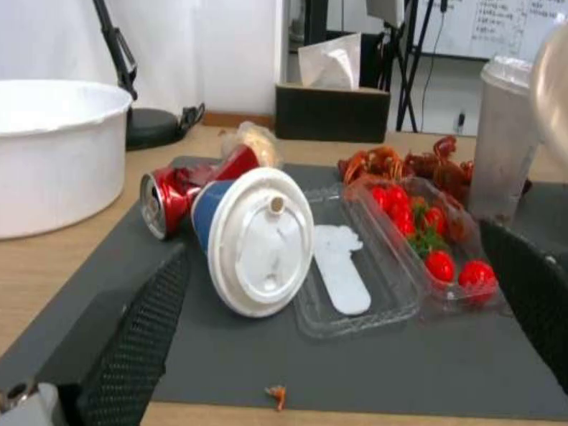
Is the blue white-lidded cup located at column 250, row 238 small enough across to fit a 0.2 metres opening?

Yes

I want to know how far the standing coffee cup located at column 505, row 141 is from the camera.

Approx. 42.1 centimetres

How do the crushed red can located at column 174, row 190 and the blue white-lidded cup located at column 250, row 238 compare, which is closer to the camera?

The blue white-lidded cup

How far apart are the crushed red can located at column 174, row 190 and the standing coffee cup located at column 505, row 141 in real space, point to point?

Approx. 38.5 centimetres

